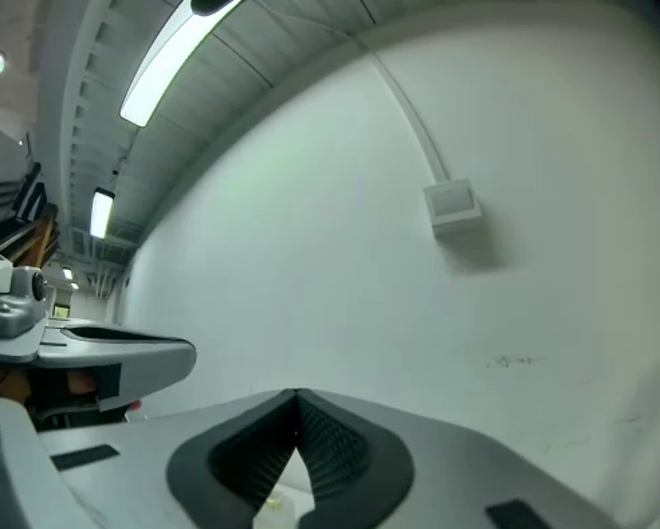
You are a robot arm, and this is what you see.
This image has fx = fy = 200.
[request] In this image, is the small box over 200 millimeters away from the camera? Format: JSON
[reply] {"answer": true}
[request] What is the distance between point (289, 292) and point (176, 219), measured point to point in millimeters? Format: JSON
[reply] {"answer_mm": 1267}
[request] At which pixel can you see a plain white wall, and how far away, in millimeters? Format: JSON
[reply] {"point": [306, 250], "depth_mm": 500}
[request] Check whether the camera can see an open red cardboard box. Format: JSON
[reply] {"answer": false}
[request] Point (362, 274) and point (152, 172): distance in millimeters? Format: JSON
[reply] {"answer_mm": 2124}
